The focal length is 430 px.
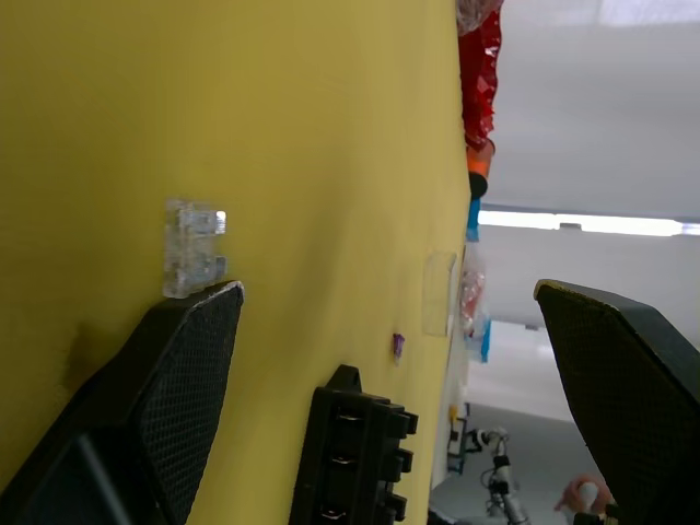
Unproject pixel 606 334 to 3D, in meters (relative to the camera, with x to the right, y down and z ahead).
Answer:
(0.045, 0.014, 0.073)

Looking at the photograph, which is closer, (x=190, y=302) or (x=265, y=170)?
(x=190, y=302)

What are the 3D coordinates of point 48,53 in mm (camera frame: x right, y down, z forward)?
(-40, -27, 58)

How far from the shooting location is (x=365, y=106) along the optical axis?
0.581 ft

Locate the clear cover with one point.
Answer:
(438, 294)

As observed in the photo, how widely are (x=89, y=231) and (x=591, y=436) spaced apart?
92 millimetres

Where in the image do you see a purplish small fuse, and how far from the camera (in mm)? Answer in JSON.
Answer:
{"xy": [398, 347], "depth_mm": 263}

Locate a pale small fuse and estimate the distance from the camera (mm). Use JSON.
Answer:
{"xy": [193, 246], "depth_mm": 86}

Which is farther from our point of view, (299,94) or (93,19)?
(299,94)

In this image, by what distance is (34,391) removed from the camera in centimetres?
6.1

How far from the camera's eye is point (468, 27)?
1.322 feet

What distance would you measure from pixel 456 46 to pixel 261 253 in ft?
1.22

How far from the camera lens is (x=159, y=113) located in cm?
7.6

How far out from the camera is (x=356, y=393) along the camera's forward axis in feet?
0.52

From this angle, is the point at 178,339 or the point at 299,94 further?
the point at 299,94

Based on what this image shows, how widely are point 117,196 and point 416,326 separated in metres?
0.29

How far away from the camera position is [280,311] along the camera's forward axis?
0.12m

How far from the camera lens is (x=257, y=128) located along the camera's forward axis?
0.346ft

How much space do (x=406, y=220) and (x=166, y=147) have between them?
200 millimetres

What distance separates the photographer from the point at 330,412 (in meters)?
0.15
